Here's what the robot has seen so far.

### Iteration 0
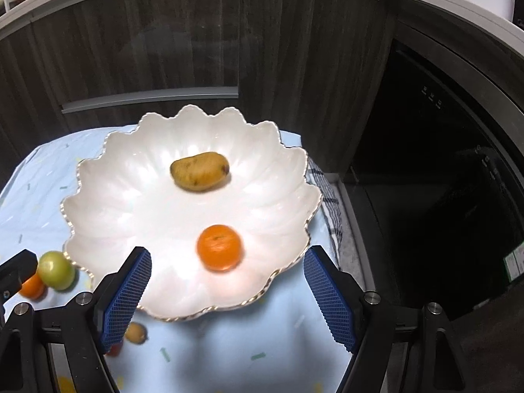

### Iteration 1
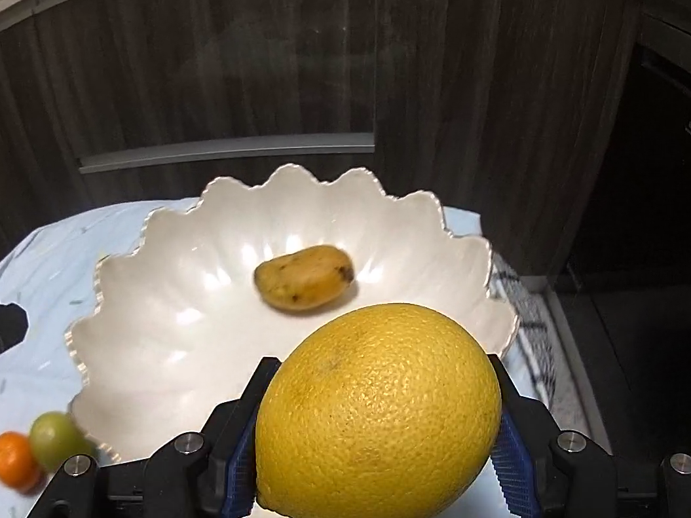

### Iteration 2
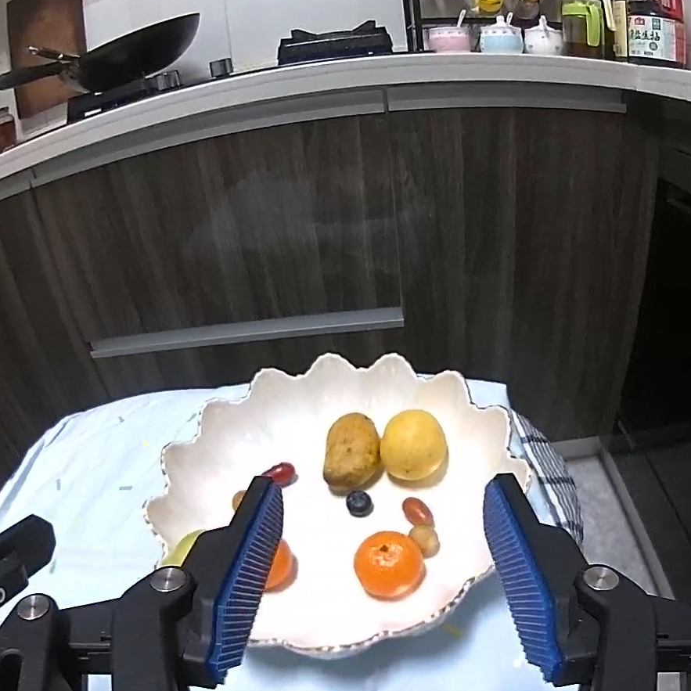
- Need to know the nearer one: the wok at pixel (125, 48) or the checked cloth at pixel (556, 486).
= checked cloth
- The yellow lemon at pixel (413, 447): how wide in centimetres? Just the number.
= 5
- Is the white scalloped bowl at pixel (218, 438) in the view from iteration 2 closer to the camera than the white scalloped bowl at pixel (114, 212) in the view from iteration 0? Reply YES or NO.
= NO
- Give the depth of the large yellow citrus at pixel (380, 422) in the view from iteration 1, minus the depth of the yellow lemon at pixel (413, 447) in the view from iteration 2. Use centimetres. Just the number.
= -30
